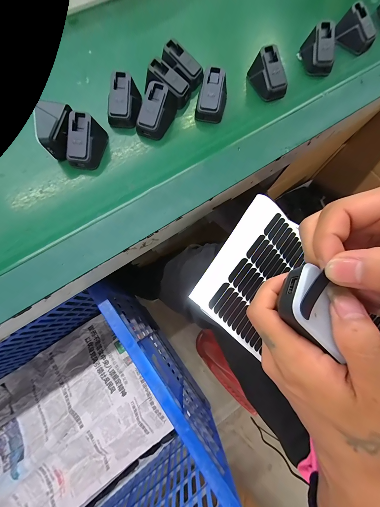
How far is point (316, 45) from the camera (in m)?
0.33
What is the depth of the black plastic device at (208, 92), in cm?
32.7
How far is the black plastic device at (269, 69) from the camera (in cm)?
33.9
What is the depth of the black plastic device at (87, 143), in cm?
29.3
